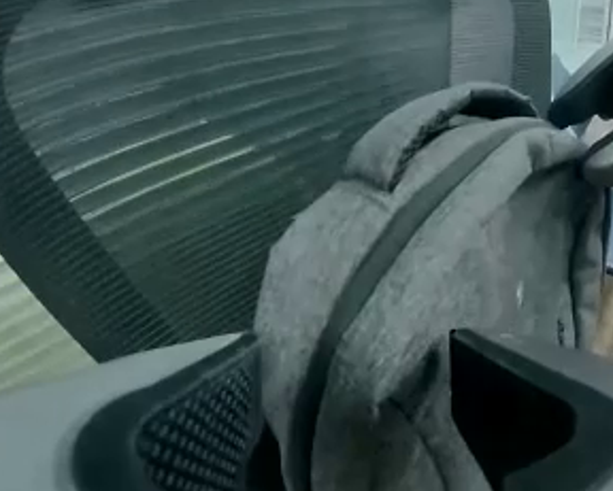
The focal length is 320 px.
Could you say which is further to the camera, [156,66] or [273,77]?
[273,77]

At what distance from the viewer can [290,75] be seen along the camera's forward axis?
20.0cm

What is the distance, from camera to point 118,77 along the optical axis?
149mm

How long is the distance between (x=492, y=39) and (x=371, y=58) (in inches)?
6.39

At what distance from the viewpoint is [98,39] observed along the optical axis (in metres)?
0.136

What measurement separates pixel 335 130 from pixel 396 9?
12.3cm

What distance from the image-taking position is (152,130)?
0.562 ft

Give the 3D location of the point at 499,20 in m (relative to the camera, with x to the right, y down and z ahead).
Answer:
(0.201, -0.233, 0.246)

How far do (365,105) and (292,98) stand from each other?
0.220 feet

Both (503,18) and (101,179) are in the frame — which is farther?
(503,18)

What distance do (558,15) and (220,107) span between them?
121.6 centimetres

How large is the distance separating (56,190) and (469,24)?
1.200 feet

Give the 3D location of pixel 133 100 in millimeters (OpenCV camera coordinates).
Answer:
(-99, -76, 159)

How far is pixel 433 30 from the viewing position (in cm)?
24.0

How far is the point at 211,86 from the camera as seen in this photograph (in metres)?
0.178

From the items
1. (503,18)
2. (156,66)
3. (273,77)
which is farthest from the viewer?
(503,18)

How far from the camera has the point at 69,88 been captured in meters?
0.138

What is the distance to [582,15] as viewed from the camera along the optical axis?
86.5 cm

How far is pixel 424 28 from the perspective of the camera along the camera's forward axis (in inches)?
9.28

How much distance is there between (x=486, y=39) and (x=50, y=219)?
398mm

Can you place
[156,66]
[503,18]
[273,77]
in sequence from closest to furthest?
1. [156,66]
2. [273,77]
3. [503,18]

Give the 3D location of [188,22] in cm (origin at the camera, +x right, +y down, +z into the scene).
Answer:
(-7.3, -12.5, 15.5)
